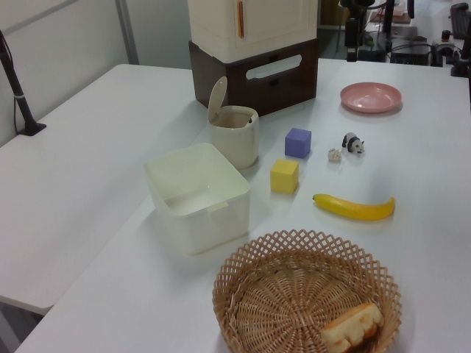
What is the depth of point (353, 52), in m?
1.00
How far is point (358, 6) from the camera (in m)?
0.95
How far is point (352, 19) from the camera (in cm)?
94.5
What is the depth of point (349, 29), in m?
0.95
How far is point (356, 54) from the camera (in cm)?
100.3
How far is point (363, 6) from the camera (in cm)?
95.2
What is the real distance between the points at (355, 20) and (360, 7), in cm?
3.7
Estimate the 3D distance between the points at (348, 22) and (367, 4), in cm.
5.7
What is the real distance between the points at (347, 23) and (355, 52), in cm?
7.6
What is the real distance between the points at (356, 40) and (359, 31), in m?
0.04
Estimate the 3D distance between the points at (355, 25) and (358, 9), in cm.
3.9
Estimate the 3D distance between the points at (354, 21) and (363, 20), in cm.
4.9
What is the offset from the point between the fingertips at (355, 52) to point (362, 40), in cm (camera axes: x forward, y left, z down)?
2.0, -2.3, -3.5
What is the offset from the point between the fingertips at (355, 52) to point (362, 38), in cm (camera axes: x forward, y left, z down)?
1.7, -2.2, -3.8
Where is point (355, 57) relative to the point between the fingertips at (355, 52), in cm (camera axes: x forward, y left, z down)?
-4.4, 1.2, 2.4
